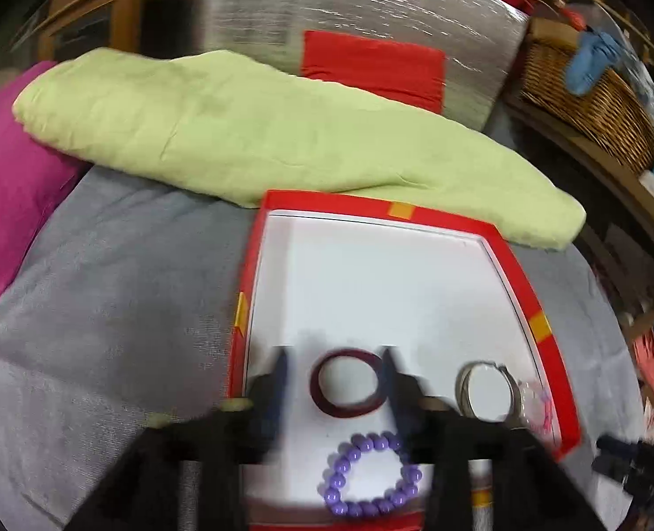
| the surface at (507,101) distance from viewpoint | 65.6 centimeters. |
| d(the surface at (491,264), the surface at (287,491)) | 30.1 centimeters. |
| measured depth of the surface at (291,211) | 26.5 centimeters. |
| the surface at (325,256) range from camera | 23.5 centimeters. |
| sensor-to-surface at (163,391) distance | 13.7 centimeters. |
